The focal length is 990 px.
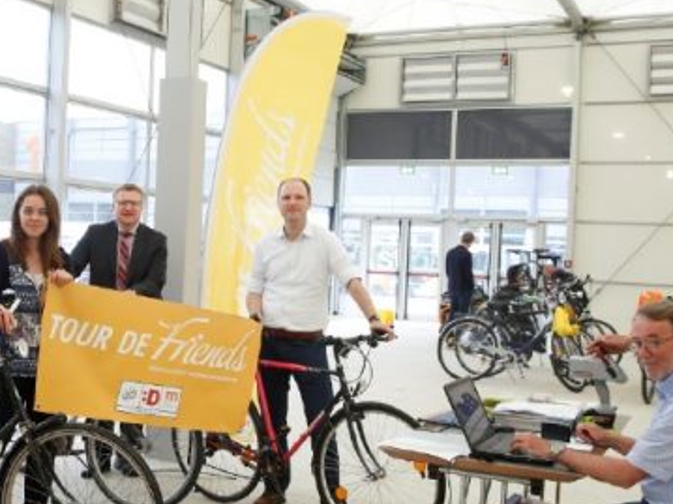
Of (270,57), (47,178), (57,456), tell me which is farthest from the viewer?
(47,178)

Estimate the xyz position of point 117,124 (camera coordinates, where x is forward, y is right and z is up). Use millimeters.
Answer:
(12389, -2784, 1626)

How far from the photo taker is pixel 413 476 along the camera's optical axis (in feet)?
13.6

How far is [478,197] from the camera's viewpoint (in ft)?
56.5

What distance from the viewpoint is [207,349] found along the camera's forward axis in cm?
387

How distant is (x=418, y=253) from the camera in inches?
700

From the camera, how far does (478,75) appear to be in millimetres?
16937

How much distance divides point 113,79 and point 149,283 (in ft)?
27.1

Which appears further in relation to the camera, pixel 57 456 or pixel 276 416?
pixel 276 416

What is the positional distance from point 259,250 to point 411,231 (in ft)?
43.7

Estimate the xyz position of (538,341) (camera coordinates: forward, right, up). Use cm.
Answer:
(964, 186, -85)

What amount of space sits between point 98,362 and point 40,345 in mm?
230

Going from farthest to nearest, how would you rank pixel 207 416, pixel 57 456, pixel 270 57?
pixel 270 57
pixel 207 416
pixel 57 456

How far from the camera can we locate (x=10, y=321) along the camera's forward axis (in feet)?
10.4

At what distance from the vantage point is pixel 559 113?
1667cm

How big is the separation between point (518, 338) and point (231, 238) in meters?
4.76

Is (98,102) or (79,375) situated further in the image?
(98,102)

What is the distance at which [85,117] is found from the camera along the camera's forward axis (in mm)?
11797

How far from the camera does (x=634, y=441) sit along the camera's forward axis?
10.5 ft

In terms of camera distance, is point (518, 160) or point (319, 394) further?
point (518, 160)

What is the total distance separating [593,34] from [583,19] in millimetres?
340

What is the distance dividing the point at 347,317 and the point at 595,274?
4.02m

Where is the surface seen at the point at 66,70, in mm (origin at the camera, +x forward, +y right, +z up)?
(10938, -3042, 2061)
